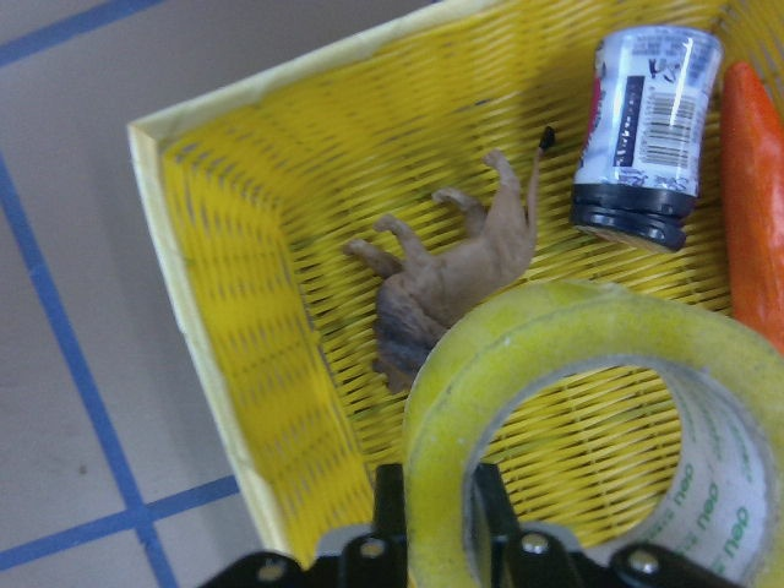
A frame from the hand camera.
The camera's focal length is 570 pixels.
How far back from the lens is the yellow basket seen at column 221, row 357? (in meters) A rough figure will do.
0.22 m
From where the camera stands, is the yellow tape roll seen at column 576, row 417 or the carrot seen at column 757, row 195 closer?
The carrot
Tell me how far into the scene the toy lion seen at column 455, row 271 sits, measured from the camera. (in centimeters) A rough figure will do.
24 cm
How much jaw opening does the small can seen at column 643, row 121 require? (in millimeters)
43 mm
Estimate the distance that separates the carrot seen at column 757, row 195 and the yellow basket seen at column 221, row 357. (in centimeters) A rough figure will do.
23 cm
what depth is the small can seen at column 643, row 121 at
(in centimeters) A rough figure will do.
22 cm
